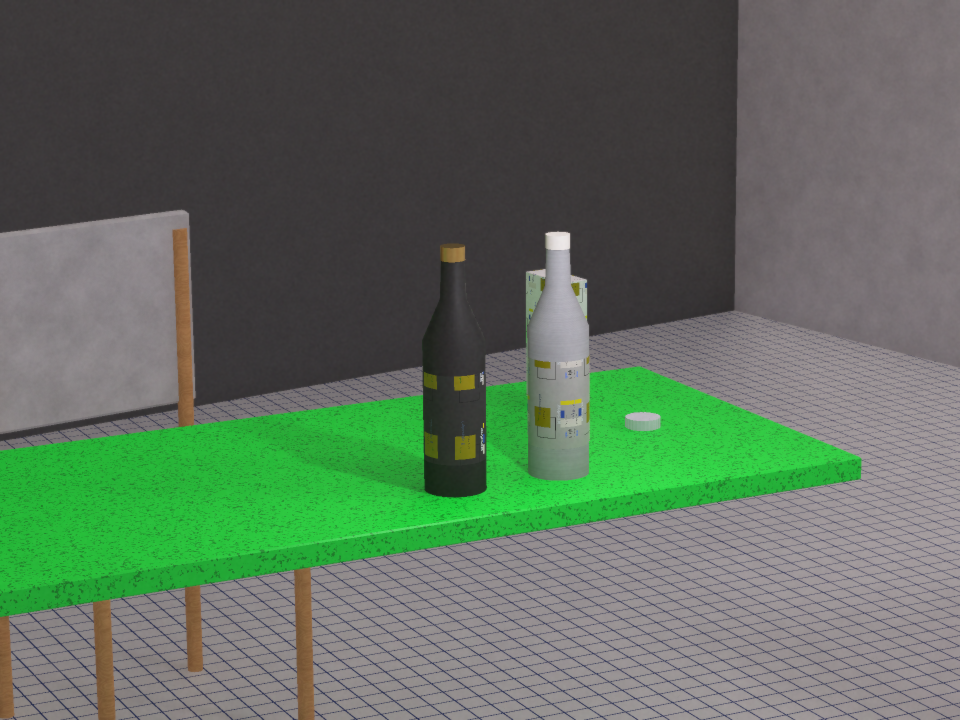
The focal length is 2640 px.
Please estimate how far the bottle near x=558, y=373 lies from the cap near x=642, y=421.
0.29 m.
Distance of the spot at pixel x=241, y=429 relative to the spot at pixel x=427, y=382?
0.42 m.
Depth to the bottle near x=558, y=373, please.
3.21 m.
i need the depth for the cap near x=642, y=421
3.47 m.
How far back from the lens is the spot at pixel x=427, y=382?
3.16 m.
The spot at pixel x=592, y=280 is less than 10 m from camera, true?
Yes.
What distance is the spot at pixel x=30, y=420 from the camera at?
4.53 m.
